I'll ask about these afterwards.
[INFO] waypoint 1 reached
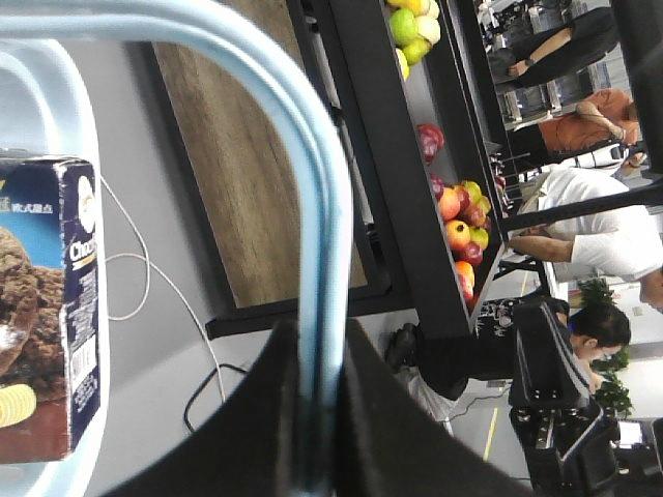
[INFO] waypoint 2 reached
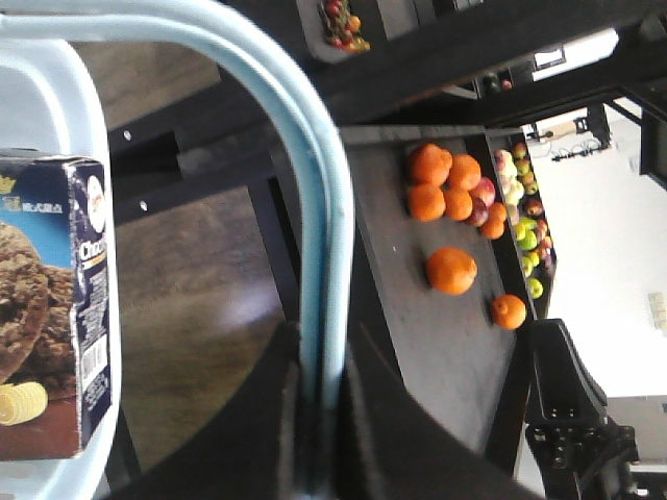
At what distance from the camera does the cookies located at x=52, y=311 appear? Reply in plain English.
In camera coordinates, the cookies located at x=52, y=311 have a depth of 20.2 cm.
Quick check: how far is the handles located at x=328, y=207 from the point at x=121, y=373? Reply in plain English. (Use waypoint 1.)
The real-world distance between the handles located at x=328, y=207 and the point at x=121, y=373 is approximately 124.7 cm.
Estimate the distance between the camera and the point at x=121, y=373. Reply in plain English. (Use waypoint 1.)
The point at x=121, y=373 has a depth from the camera of 119.8 cm.
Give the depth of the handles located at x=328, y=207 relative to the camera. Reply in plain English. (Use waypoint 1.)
Relative to the camera, the handles located at x=328, y=207 sit at a depth of 9.3 cm.
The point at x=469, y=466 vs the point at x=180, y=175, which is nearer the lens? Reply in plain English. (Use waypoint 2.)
Of the point at x=469, y=466 and the point at x=180, y=175, the camera is closer to the point at x=469, y=466.
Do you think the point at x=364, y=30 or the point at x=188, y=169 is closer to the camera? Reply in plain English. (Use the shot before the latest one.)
The nearer to the camera, of the point at x=364, y=30 and the point at x=188, y=169, is the point at x=364, y=30.
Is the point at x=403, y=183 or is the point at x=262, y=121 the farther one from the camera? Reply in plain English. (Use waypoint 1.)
Comparing the point at x=262, y=121 and the point at x=403, y=183, the more distant object is the point at x=262, y=121.
